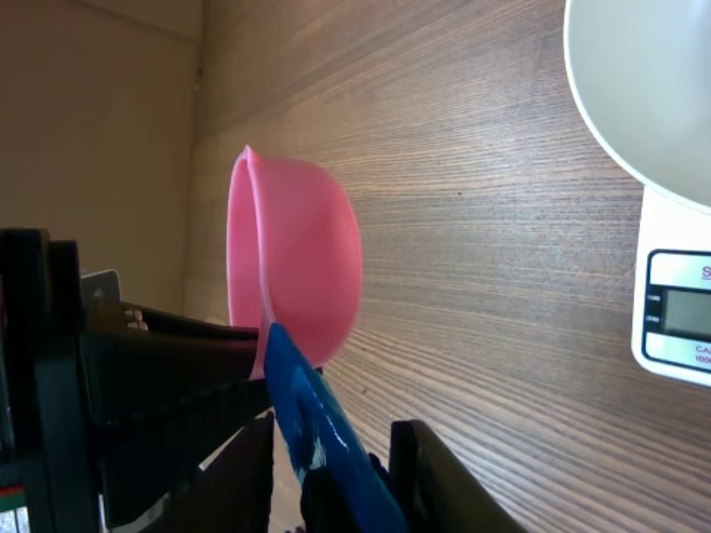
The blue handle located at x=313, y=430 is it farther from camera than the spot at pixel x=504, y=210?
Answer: no
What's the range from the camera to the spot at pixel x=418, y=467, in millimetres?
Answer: Maybe 78 millimetres.
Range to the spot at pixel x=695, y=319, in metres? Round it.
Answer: I'd estimate 0.23 metres.
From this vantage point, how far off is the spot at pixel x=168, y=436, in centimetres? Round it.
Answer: It's about 12 centimetres away.
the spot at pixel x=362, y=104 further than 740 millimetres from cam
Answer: no
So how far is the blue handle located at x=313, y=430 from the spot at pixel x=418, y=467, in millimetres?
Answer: Looks like 20 millimetres.
